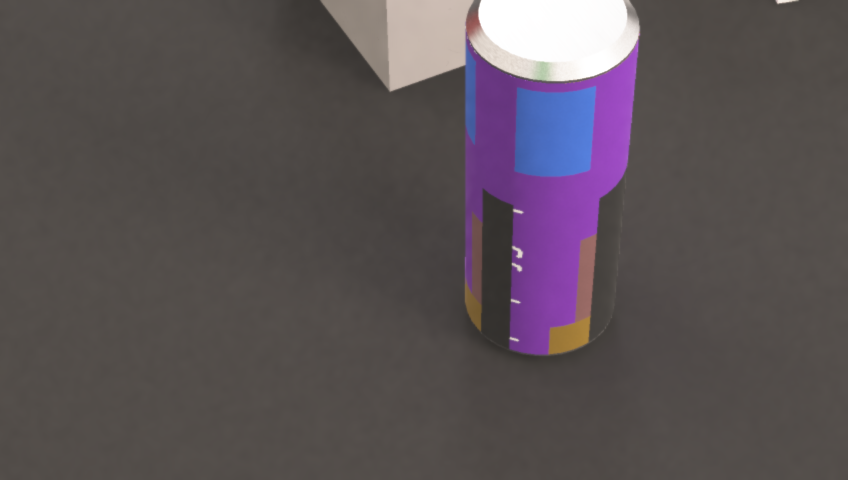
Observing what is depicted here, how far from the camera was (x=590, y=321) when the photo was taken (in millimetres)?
621

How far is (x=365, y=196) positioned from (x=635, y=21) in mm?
169

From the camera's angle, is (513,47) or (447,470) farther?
(447,470)

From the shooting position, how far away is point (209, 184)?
2.273ft

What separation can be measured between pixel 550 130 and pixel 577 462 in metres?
0.12

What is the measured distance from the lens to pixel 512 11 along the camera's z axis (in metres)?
0.55

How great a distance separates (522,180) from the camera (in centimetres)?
56.7

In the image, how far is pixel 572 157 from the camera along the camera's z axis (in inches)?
21.98

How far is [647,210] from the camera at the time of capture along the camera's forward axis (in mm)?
680

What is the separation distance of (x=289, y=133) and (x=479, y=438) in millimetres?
167

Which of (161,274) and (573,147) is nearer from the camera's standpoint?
(573,147)

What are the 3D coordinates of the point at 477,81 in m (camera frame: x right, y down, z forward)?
(0.016, -0.048, 0.553)

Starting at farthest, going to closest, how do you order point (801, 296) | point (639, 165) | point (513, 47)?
point (639, 165)
point (801, 296)
point (513, 47)

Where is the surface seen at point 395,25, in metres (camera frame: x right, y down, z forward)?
(-0.011, -0.084, 0.706)

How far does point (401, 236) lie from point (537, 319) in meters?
0.08

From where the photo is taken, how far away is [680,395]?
61.8cm

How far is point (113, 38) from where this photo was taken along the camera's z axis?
75.4cm
